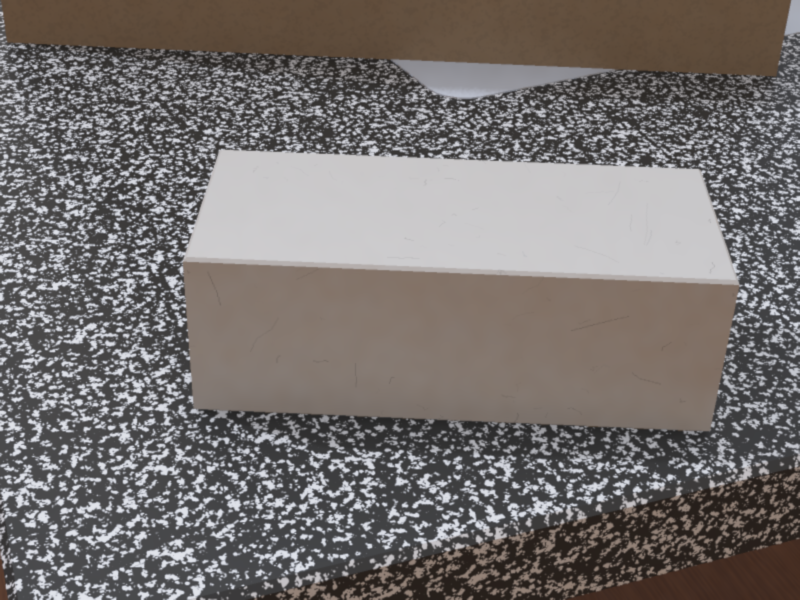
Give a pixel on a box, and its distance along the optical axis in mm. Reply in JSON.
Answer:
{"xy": [458, 291], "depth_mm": 300}

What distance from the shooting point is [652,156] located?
44.5cm

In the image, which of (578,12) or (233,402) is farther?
(578,12)

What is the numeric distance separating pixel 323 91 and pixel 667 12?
0.13 meters

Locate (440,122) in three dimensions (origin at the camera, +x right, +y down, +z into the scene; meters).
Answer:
(0.014, -0.063, 0.463)

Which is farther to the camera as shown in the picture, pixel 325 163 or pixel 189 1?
pixel 189 1

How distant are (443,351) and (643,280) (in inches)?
1.96

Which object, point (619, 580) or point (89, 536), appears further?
point (619, 580)

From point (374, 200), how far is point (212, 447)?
72 millimetres

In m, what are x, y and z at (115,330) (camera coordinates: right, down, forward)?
(-0.076, 0.008, 0.350)

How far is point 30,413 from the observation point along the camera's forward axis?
31.9 centimetres

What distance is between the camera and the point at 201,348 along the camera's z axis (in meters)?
0.31

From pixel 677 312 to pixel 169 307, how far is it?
0.14 metres

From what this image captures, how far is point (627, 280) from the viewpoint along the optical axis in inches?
11.67

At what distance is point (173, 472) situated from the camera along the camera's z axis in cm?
30.2

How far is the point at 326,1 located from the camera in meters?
0.50

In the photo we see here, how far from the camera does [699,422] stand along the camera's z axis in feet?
1.04

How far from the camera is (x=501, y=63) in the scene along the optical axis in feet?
1.66
